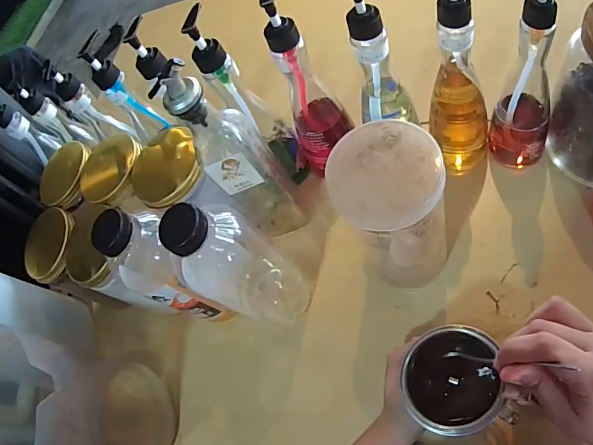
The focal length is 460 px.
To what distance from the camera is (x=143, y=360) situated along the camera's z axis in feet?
1.94

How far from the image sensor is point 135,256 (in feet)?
1.55

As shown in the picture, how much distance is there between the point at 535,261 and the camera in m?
0.47

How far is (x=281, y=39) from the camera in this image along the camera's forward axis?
1.280ft

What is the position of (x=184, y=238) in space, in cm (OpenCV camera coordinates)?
(-8.9, 1.1, 35.2)

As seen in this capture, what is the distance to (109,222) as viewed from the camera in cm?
37.4

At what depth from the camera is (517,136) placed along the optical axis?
46.5cm

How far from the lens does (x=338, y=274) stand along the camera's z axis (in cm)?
53.5

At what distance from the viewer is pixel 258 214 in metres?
0.62

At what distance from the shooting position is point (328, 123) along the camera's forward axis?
19.98 inches

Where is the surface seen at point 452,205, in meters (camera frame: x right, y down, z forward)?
(0.186, -0.022, 0.525)
